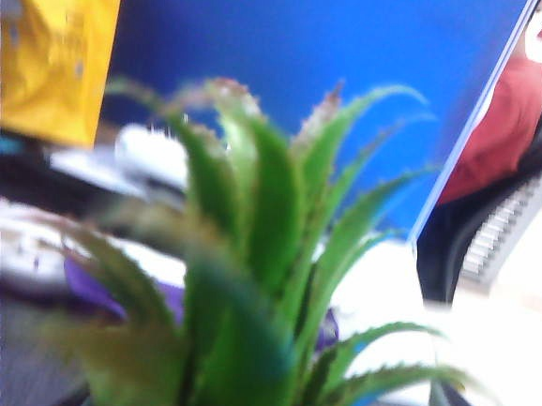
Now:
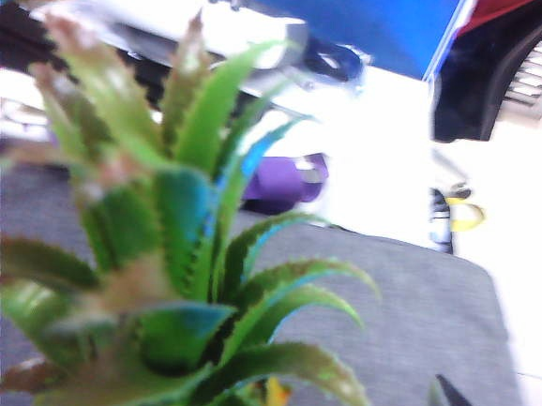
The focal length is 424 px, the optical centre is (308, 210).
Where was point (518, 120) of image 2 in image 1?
[470, 290]
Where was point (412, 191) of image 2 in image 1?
[420, 352]
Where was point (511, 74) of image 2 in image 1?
[464, 250]
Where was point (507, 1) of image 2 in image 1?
[455, 188]
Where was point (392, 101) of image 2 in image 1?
[383, 262]
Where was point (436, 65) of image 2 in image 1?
[417, 232]
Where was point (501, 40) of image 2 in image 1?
[452, 220]
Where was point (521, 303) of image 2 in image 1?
out of view
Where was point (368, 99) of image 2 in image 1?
[361, 259]
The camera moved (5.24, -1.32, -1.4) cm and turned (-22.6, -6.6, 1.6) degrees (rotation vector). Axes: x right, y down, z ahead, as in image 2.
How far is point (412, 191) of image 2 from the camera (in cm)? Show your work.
In image 1: (420, 352)
Lens distortion: small
With the camera's turn undone = (420, 352) rotated by (22.6, 6.6, -1.6) degrees = (469, 178)
Parallax in x = 469 - 412 = 57 px
Pixels from centre = 469 - 308 = 161 px
Depth = (focal length × move right - pixels from centre × move ahead) / parallax = (424 × 5.24 - 161 × (-1.4)) / 57 = (2221.76 - (-225.4)) / 57 = 2447.16 / 57 = 42.9 cm
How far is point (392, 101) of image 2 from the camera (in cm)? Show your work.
In image 1: (383, 262)
Lens distortion: small
With the camera's turn undone = (383, 262) rotated by (22.6, 6.6, -1.6) degrees = (438, 87)
Parallax in x = 438 - 392 = 46 px
Pixels from centre = 438 - 308 = 130 px
Depth = (focal length × move right - pixels from centre × move ahead) / parallax = (424 × 5.24 - 130 × (-1.4)) / 46 = (2221.76 - (-182)) / 46 = 2403.76 / 46 = 52.3 cm
